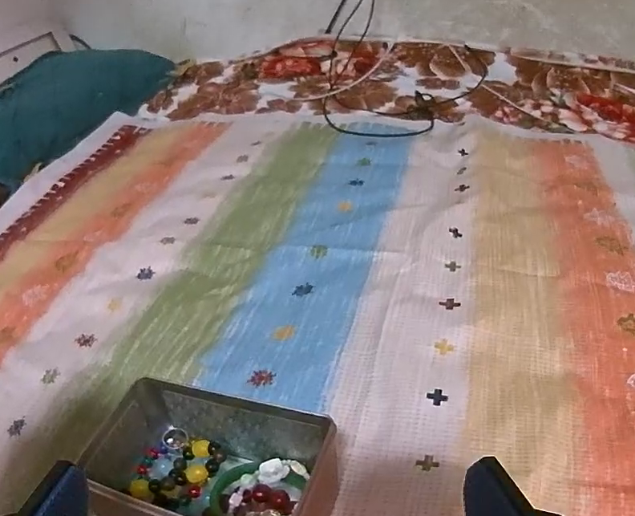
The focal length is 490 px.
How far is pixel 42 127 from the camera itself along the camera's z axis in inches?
32.97

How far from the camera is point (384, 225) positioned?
0.558 metres

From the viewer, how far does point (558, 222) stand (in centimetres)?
54.0

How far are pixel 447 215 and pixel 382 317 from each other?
19.0cm

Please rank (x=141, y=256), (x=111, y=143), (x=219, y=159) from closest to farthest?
(x=141, y=256) < (x=219, y=159) < (x=111, y=143)

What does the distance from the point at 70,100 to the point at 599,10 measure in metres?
1.129

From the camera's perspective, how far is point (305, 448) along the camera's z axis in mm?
291

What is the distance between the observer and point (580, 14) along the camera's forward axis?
865mm

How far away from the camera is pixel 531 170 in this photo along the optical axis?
65.6cm

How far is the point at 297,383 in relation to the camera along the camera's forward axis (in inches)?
15.01

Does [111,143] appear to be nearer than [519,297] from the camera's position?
No

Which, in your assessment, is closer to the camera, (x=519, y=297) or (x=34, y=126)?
(x=519, y=297)

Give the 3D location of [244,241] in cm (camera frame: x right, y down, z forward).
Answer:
(-8.3, -1.9, 56.2)

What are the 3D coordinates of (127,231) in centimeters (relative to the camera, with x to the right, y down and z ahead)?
(-24.7, -4.0, 61.4)

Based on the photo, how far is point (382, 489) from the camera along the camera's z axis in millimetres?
293

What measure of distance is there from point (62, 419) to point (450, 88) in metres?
0.863

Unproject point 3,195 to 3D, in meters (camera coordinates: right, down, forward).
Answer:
(-0.537, -0.129, 0.729)

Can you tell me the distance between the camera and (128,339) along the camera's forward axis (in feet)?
1.426

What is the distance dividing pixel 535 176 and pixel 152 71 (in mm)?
886

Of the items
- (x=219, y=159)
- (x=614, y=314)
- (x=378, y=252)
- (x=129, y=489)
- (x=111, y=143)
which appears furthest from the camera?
(x=111, y=143)

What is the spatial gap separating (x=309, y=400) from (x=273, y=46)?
3.259 ft

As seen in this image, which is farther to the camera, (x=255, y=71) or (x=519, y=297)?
(x=255, y=71)

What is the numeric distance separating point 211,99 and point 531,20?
0.713 m
